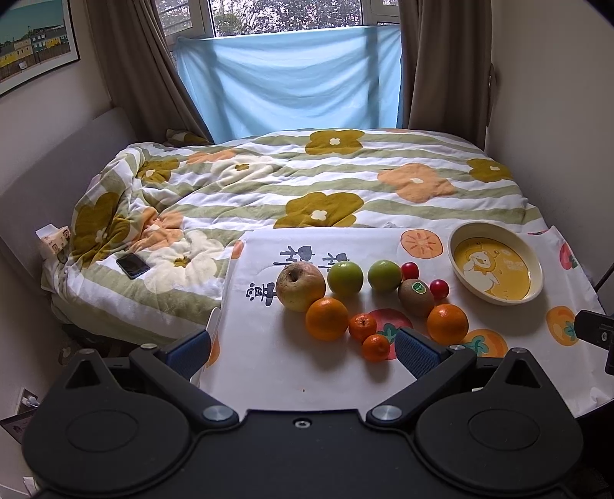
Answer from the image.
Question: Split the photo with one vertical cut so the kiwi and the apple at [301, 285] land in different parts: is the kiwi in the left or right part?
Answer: right

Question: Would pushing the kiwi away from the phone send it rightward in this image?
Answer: yes

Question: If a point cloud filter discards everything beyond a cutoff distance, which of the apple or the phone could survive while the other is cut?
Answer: the apple

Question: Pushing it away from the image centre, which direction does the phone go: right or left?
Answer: left

